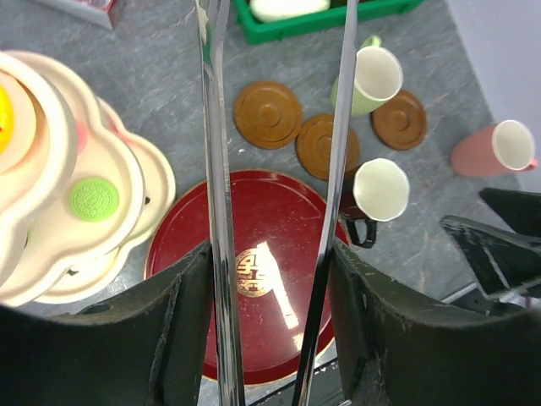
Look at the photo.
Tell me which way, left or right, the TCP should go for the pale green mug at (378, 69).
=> right
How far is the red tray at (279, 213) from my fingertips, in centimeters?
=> 36 cm
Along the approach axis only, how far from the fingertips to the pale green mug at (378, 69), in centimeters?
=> 40 cm
